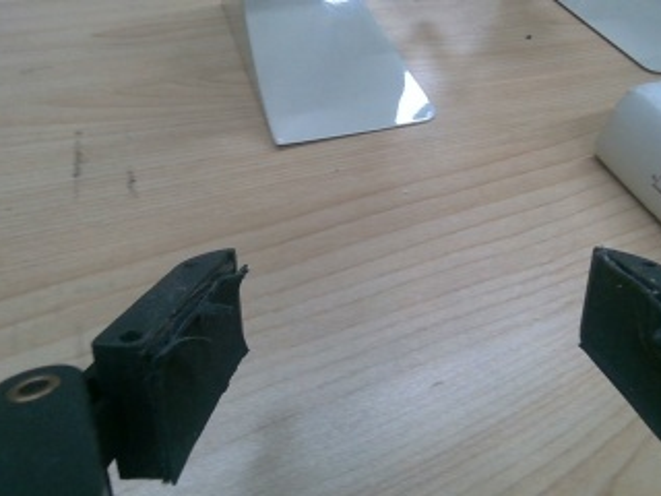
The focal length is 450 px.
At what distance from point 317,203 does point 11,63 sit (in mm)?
179

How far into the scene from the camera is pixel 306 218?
186mm

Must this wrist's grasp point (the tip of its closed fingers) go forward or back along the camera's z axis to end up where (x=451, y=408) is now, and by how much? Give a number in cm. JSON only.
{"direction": "forward", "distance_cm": 3.0}

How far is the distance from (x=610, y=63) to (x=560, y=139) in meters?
0.088

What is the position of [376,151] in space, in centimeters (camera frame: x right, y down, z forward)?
(2.2, -4.5, 20.9)

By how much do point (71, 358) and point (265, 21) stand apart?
0.210 m

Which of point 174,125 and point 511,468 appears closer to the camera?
point 511,468

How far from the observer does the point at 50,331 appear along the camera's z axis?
0.511 ft

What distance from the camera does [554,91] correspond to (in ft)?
0.788

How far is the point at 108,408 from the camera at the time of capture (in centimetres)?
6.7

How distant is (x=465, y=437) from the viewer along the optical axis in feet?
0.450

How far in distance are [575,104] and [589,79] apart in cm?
2.9

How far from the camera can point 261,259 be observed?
0.571 ft

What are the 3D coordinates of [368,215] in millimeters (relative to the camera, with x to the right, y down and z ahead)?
(16, -13, 187)

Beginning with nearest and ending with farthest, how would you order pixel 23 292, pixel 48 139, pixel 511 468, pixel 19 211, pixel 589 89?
pixel 511 468
pixel 23 292
pixel 19 211
pixel 48 139
pixel 589 89

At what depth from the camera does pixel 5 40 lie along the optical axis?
9.85 inches

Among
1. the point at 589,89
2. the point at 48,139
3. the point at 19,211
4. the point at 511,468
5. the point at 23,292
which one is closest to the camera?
the point at 511,468

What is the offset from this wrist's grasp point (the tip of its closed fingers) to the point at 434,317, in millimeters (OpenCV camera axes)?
(19, 18, 49)

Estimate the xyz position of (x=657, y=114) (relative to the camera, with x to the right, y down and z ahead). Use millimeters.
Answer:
(133, -54, 171)

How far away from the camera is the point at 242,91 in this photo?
0.759 feet

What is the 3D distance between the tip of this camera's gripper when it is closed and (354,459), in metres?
0.061

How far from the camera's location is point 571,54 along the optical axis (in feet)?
0.861

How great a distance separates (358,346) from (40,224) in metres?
0.131

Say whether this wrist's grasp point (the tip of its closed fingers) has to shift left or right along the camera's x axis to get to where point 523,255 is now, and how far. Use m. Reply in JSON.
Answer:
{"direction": "right", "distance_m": 0.060}

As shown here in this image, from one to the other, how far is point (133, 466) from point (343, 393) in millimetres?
84

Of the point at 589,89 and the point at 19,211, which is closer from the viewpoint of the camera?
the point at 19,211

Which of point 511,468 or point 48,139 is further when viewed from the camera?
point 48,139
